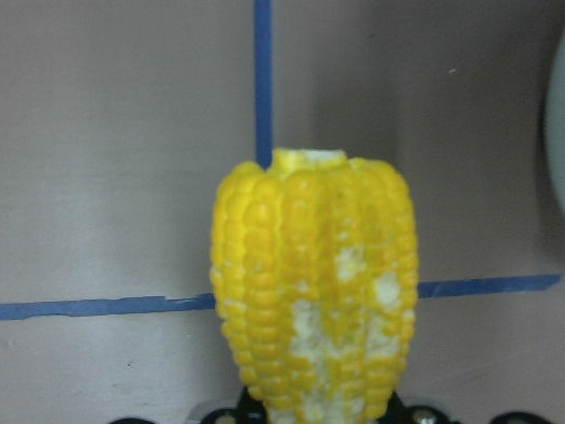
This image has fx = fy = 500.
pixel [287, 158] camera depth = 4.9 in
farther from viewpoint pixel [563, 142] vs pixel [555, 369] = pixel [555, 369]
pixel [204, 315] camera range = 13.0 in
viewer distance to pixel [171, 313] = 12.9 in
